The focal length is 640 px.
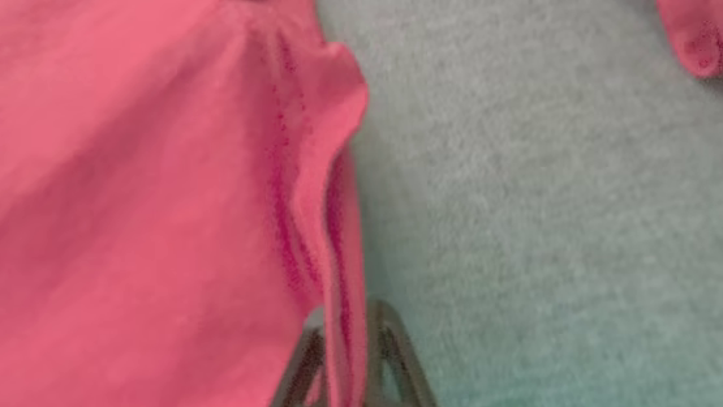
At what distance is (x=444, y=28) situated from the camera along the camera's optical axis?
0.591ft

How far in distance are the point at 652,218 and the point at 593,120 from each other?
2.9cm

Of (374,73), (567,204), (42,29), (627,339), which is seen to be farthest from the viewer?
(42,29)

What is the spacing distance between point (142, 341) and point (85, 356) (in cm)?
1.2

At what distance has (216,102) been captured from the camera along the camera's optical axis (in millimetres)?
127

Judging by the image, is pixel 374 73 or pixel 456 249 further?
pixel 374 73

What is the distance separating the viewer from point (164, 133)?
0.131 meters

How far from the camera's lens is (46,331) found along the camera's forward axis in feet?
0.400

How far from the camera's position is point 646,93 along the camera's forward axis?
0.150 metres

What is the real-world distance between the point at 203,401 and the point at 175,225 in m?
0.035

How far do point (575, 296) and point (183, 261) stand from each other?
0.074 metres

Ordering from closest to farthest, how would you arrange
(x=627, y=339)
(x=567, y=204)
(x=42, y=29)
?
1. (x=627, y=339)
2. (x=567, y=204)
3. (x=42, y=29)

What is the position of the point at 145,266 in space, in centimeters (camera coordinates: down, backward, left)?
(1.2, -12.2, 4.2)

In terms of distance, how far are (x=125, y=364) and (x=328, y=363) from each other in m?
0.046

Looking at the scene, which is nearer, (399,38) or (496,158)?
(496,158)

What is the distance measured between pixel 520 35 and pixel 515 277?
0.244ft

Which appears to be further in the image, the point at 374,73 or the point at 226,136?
the point at 374,73

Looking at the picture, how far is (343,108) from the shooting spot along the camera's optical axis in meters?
0.117

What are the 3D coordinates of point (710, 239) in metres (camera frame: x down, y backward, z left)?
(0.007, -0.123, -0.067)

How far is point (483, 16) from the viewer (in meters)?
0.180

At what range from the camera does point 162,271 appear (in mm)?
120

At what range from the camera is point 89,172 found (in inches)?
5.19

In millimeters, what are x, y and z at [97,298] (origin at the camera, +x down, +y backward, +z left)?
(18, -123, 52)
